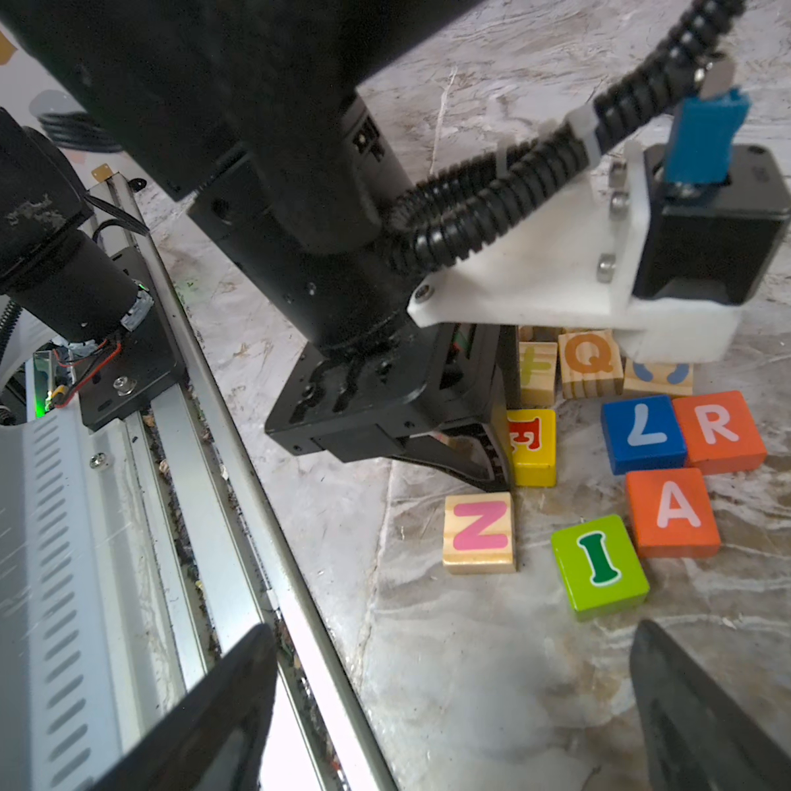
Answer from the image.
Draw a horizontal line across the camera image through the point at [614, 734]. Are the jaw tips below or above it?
Above
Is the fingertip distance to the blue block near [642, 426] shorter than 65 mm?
Nope
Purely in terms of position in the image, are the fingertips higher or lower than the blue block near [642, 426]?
Lower
